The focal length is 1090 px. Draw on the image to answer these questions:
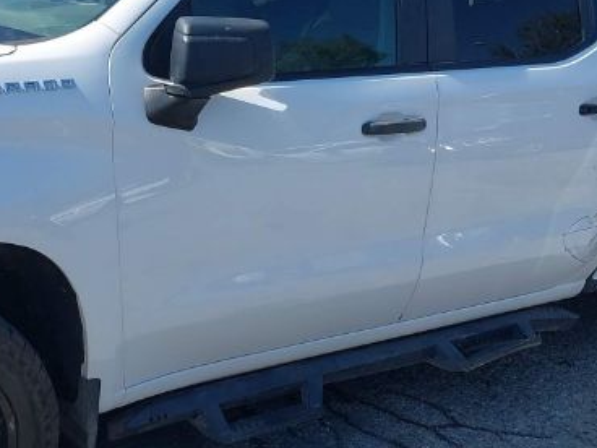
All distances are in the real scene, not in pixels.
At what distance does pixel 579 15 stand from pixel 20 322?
2443 millimetres

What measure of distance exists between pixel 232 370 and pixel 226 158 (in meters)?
0.74

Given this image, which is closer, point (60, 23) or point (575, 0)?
point (60, 23)

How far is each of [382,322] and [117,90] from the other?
1.40 metres

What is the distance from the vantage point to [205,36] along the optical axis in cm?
278

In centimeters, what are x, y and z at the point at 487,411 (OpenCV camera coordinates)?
(75, 74, 445)

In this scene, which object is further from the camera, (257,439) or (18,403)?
(257,439)

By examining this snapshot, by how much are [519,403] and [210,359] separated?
1717 mm

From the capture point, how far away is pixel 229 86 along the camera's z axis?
2.87m

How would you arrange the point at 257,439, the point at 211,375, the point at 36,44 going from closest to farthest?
the point at 36,44
the point at 211,375
the point at 257,439

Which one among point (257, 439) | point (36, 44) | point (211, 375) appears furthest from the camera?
point (257, 439)

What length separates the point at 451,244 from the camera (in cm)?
384

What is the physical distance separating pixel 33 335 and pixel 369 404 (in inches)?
65.6

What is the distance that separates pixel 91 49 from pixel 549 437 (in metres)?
2.42

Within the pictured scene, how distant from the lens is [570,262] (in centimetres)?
436

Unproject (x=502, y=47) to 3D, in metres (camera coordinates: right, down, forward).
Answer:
(0.72, -0.62, 3.95)

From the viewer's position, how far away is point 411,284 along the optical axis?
12.4 ft

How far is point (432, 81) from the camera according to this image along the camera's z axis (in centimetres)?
365

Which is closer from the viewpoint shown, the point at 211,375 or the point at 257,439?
the point at 211,375

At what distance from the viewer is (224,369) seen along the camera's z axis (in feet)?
11.2

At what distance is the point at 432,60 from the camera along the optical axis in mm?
3686

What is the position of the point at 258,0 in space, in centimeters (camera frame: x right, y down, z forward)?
(-12, -67, 328)

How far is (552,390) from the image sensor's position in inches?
187
